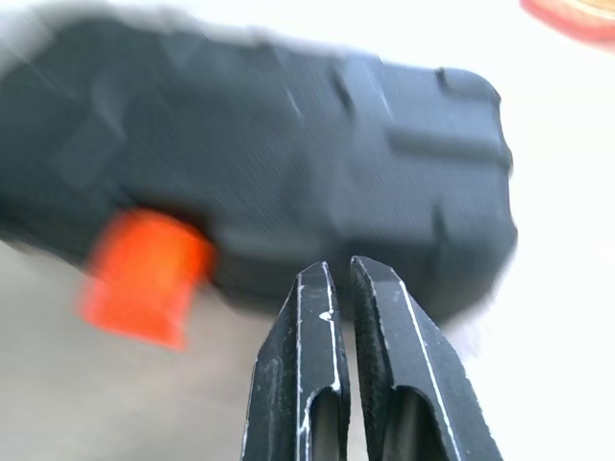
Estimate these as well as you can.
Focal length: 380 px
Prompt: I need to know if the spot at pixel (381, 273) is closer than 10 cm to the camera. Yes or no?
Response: yes

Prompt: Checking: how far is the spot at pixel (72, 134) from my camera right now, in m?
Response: The camera is 0.129 m from the spot at pixel (72, 134).

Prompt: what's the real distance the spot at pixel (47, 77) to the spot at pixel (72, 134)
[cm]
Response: roughly 3.8 cm

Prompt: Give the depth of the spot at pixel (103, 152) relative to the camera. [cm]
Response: Maybe 12.5 cm.

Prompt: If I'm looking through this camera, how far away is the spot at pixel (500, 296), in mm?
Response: About 153 mm from the camera.

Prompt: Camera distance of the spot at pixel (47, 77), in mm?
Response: The camera is 147 mm from the spot at pixel (47, 77).

